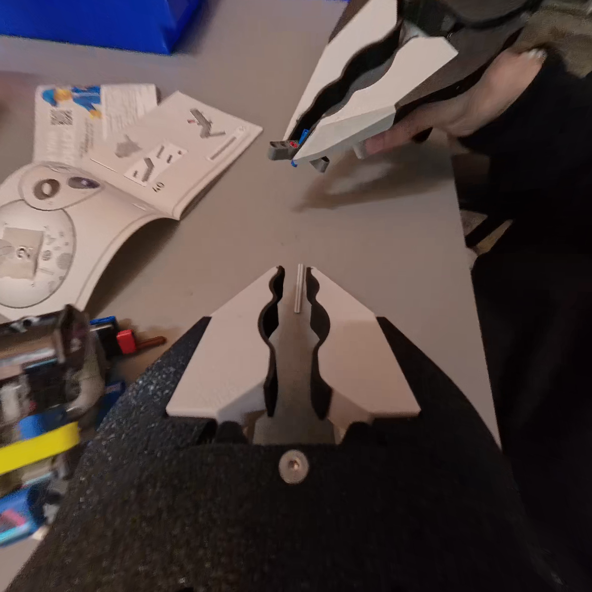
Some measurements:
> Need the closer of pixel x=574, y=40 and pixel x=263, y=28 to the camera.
It's pixel x=263, y=28.
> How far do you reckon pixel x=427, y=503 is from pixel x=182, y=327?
It comes to 164 mm.
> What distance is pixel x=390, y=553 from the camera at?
Close to 40 mm.
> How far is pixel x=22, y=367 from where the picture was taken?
I'd say 93 mm.
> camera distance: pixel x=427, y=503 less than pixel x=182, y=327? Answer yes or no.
Yes.
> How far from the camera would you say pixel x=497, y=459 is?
55 mm or so.
